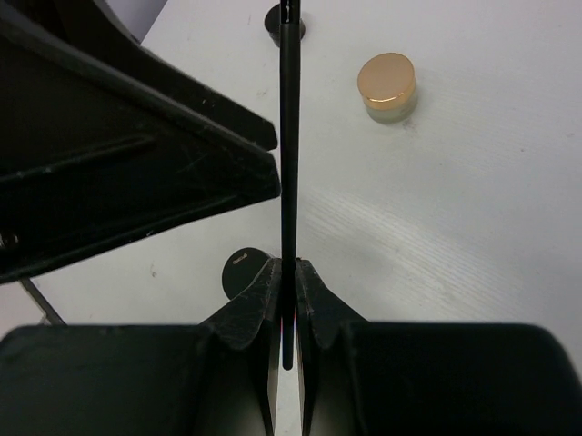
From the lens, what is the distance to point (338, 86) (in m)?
0.423

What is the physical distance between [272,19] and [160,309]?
0.389 meters

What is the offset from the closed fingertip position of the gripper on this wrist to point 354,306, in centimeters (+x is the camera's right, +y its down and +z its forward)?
(6.5, 6.7, 20.1)

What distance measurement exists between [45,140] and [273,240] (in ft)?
1.052

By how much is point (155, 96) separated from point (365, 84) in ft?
1.006

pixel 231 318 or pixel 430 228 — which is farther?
pixel 430 228

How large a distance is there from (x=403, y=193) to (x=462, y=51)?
167 millimetres

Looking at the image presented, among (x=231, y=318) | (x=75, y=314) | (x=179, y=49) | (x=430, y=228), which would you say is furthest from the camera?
(x=179, y=49)

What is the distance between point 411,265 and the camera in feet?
1.113

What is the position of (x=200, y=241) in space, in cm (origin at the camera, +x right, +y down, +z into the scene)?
(-10.8, 3.0, 44.3)

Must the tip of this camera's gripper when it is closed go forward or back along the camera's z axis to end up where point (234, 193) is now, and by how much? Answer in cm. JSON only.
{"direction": "back", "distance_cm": 4.5}

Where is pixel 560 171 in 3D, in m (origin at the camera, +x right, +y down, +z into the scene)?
(0.240, -0.040, 0.311)

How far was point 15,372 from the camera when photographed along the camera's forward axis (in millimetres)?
31

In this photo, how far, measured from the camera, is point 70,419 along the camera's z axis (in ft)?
0.094

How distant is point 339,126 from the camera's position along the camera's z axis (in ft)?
1.340

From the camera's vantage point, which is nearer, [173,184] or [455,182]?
[173,184]

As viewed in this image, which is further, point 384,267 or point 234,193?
point 384,267

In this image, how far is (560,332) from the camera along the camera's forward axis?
11.11 inches

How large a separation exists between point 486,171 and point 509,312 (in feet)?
0.424

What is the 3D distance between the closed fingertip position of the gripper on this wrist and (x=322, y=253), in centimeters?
23.2

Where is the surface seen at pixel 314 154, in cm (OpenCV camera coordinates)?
(3.0, -7.1, 41.3)

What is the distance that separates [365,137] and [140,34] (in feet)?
1.547

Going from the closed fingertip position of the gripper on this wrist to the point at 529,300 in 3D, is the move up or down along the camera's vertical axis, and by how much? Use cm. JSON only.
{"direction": "down", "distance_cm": 4.9}

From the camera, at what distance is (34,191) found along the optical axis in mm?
93

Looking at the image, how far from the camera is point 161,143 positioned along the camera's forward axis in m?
0.095

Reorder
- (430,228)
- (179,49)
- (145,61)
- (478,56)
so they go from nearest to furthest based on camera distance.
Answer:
(145,61)
(430,228)
(478,56)
(179,49)

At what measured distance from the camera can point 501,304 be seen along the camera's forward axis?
0.993 ft
